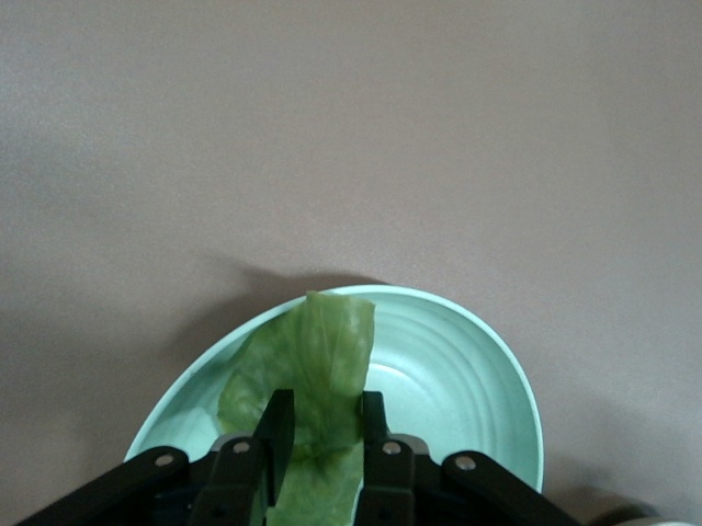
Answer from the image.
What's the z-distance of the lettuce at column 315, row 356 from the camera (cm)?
Approx. 14.8 cm.
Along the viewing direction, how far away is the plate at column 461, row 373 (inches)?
Approx. 8.3 in.
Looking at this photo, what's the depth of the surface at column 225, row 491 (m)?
Approx. 0.091 m.
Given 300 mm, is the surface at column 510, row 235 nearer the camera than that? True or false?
True.
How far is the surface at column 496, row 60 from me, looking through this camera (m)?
Approx. 0.216 m.
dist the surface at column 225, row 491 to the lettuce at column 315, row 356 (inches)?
Approx. 2.4 in.
